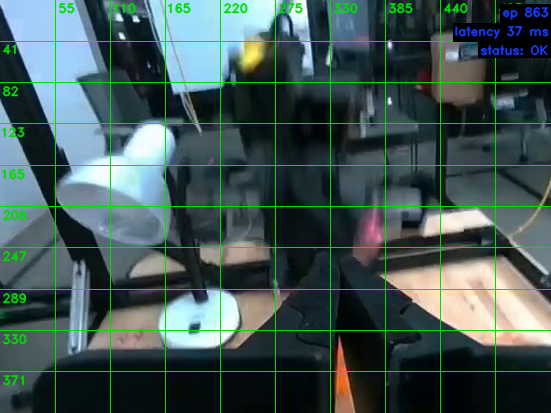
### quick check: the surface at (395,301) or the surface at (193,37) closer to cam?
the surface at (395,301)

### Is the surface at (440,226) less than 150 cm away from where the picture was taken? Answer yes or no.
yes

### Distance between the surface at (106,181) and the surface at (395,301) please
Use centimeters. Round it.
41 cm

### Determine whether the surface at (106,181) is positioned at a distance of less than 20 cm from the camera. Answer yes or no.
no

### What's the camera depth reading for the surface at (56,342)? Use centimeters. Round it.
69 cm

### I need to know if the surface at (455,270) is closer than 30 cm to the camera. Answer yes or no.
no

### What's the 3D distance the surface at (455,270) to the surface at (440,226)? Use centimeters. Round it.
14 cm

